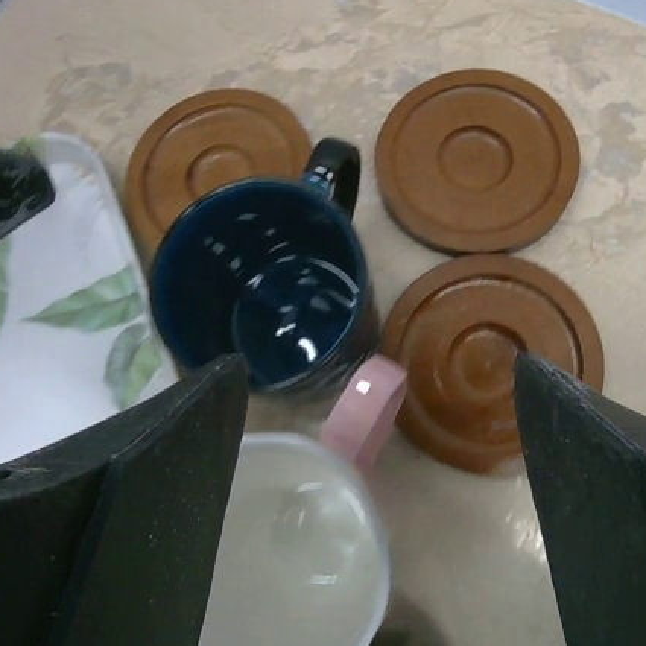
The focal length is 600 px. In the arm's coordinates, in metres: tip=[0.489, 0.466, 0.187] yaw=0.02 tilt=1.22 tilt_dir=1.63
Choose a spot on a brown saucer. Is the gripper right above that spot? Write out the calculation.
Brown saucer: pixel (456, 330)
Spot straight below the gripper: (398, 408)
Error right in the picture ~ 0.023 m
Error up in the picture ~ 0.051 m
Picture right, in the arm's axes = (cos(yaw), sin(yaw)) = (cos(0.02), sin(0.02)) = (1.000, 0.020)
Picture up, in the arm's axes = (-sin(yaw), cos(yaw)) = (-0.020, 1.000)
Move = error right * picture right + error up * picture up = 0.023 * (1.000, 0.020) + 0.051 * (-0.020, 1.000) = (0.022, 0.051) m
Target = tip + move = (0.489, 0.466) + (0.022, 0.051) = (0.511, 0.517) m
Length of the move = sqrt(0.022**2 + 0.051**2) = 0.056 m
Lined up (within 0.02 m)? 0.056 >= 0.02, so no
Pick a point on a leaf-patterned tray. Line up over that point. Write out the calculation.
Leaf-patterned tray: pixel (34, 345)
Spot straight below the gripper: (398, 408)
Error right in the picture ~ -0.205 m
Error up in the picture ~ 0.048 m
Picture right, in the arm's axes = (cos(yaw), sin(yaw)) = (cos(0.02), sin(0.02)) = (1.000, 0.020)
Picture up, in the arm's axes = (-sin(yaw), cos(yaw)) = (-0.020, 1.000)
Move = error right * picture right + error up * picture up = -0.205 * (1.000, 0.020) + 0.048 * (-0.020, 1.000) = (-0.206, 0.044) m
Target = tip + move = (0.489, 0.466) + (-0.206, 0.044) = (0.283, 0.510) m
Length of the move = sqrt((-0.206)**2 + 0.044**2) = 0.211 m
Lined up before the move (within 0.02 m)? 0.211 >= 0.02, so no
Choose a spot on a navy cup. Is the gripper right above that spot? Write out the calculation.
Navy cup: pixel (260, 277)
Spot straight below the gripper: (398, 408)
Error right in the picture ~ -0.074 m
Error up in the picture ~ 0.077 m
Picture right, in the arm's axes = (cos(yaw), sin(yaw)) = (cos(0.02), sin(0.02)) = (1.000, 0.020)
Picture up, in the arm's axes = (-sin(yaw), cos(yaw)) = (-0.020, 1.000)
Move = error right * picture right + error up * picture up = -0.074 * (1.000, 0.020) + 0.077 * (-0.020, 1.000) = (-0.076, 0.076) m
Target = tip + move = (0.489, 0.466) + (-0.076, 0.076) = (0.413, 0.542) m
Length of the move = sqrt((-0.076)**2 + 0.076**2) = 0.107 m
Lined up (within 0.02 m)? 0.107 >= 0.02, so no
